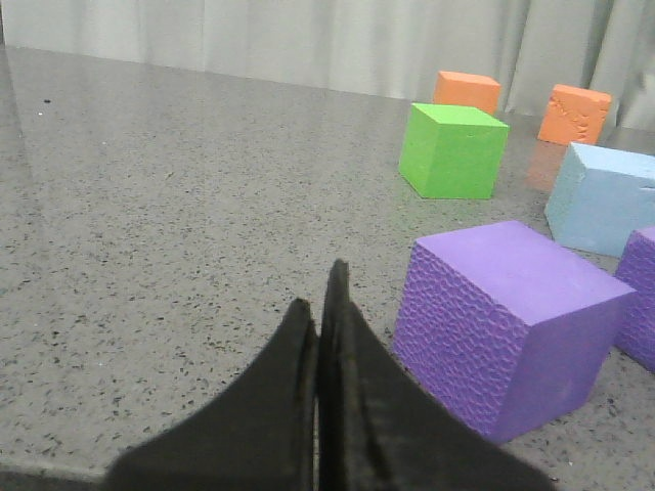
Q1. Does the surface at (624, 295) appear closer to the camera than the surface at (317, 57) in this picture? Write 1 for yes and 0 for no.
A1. 1

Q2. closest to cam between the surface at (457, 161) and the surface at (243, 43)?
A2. The surface at (457, 161)

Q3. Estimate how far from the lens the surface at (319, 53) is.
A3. 0.719 m

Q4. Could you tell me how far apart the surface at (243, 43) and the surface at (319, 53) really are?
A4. 0.110 m

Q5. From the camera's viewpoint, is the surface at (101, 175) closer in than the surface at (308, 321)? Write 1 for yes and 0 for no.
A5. 0

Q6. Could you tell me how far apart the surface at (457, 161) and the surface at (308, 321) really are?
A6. 0.308 m

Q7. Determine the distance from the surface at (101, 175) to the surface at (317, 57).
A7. 0.435 m

